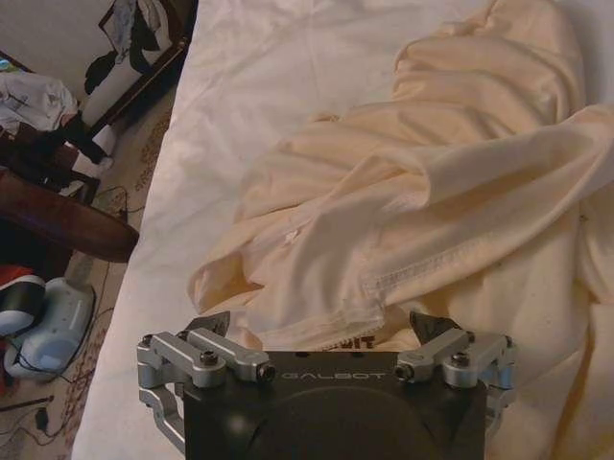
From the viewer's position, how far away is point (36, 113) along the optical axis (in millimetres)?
3154

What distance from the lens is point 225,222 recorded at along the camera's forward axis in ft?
1.593

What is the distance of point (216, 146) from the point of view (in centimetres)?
60.6

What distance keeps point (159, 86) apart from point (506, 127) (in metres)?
3.798

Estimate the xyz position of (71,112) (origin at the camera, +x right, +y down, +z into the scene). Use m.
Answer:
(-1.996, -1.044, 3.238)

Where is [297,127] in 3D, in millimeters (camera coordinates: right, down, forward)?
(-4, -135, 485)

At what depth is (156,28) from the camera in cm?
271.6

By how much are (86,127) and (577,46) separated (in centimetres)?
378.7

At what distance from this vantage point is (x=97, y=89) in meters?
3.177

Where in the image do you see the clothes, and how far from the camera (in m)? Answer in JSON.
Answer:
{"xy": [423, 192], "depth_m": 0.195}

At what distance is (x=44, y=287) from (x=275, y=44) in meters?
2.077

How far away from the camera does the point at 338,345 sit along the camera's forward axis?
0.227 m

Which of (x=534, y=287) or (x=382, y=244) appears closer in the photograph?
(x=534, y=287)

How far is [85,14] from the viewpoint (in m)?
3.296

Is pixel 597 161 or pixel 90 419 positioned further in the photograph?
pixel 90 419

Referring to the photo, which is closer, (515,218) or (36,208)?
(515,218)

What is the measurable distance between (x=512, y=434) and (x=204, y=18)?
3.829ft

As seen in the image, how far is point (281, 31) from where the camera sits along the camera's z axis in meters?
0.624
